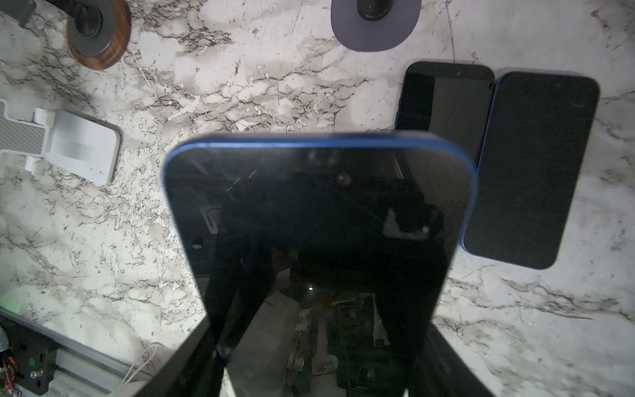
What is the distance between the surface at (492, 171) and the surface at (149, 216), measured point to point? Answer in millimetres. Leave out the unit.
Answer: 359
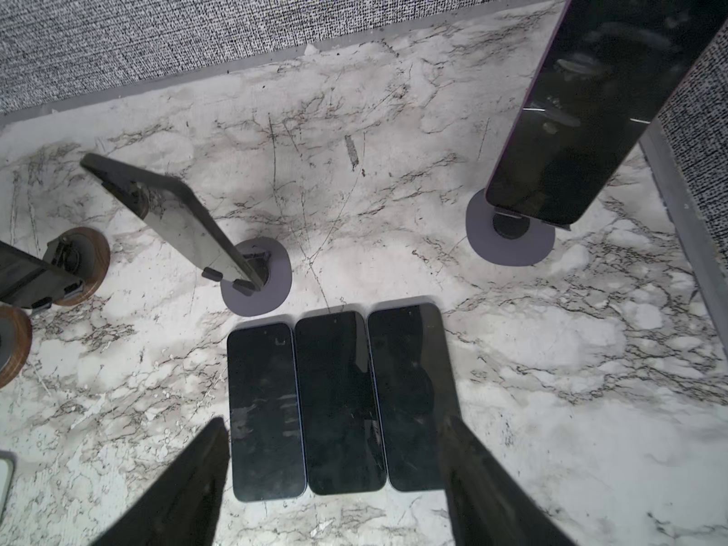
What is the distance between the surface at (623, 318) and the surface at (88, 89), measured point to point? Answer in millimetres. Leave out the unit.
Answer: 739
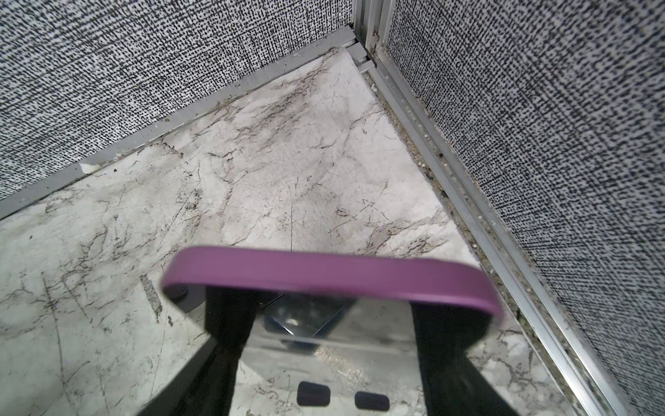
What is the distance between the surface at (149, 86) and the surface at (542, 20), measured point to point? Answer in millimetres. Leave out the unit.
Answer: 353
